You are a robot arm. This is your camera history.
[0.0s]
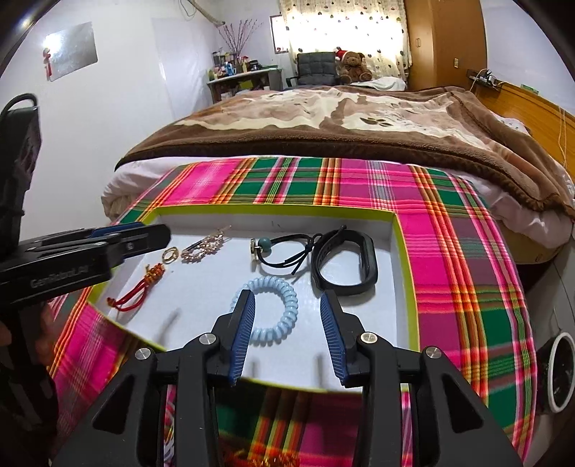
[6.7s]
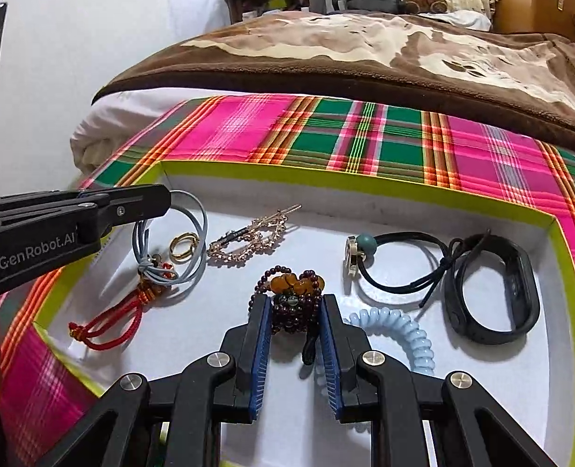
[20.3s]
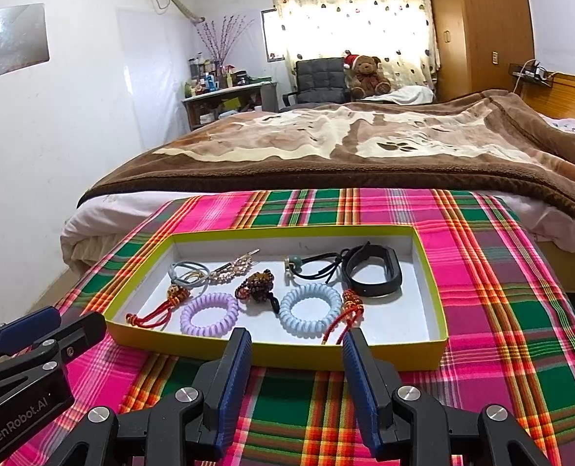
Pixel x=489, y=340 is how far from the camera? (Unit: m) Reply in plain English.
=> Looks like 0.184 m.
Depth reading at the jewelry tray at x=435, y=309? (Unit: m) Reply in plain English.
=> Depth: 0.195 m.
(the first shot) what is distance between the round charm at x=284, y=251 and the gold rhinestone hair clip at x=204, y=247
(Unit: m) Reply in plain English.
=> roughly 0.086 m
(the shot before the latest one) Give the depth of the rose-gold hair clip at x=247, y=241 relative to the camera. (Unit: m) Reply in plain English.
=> Close to 0.173 m.
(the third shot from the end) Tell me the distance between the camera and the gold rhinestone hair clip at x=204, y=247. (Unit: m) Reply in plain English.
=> The camera is 0.220 m from the gold rhinestone hair clip at x=204, y=247.
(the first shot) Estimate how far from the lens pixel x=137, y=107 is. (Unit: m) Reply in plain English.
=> 1.155 m from the camera.
